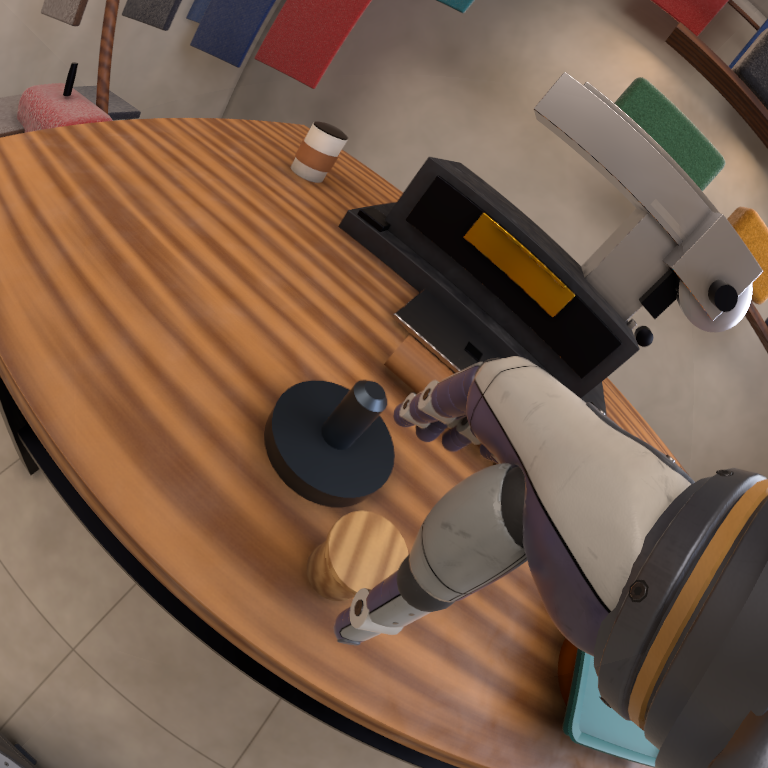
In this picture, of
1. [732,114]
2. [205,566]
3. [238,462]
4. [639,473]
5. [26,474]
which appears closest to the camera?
[639,473]

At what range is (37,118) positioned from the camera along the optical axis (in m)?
0.651

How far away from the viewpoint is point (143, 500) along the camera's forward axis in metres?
0.214

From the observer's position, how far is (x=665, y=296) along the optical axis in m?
0.529

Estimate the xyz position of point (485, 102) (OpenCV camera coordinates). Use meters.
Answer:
(0.585, -1.622, 1.819)

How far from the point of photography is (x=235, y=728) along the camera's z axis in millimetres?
622

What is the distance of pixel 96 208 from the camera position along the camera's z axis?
33.5cm

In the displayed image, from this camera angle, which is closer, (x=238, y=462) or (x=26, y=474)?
(x=238, y=462)

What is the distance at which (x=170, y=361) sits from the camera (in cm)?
28.9

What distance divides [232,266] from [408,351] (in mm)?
216

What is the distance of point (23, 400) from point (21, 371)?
22 millimetres

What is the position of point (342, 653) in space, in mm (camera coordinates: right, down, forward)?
(-28, 180, 220)

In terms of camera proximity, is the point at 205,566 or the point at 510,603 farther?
the point at 510,603

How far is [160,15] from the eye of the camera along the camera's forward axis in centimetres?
81.4

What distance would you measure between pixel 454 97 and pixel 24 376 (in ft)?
8.072

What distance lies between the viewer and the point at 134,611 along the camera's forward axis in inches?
26.89

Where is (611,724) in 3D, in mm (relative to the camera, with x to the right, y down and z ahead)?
(224, 335, 237)

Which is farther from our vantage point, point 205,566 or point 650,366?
point 650,366

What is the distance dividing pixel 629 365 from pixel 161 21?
9.834ft

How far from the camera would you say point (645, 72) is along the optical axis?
1.336m

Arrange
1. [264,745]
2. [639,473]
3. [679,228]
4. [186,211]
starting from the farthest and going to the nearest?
[264,745]
[679,228]
[186,211]
[639,473]

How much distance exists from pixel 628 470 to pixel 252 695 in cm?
103.0

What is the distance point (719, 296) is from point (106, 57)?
1609mm
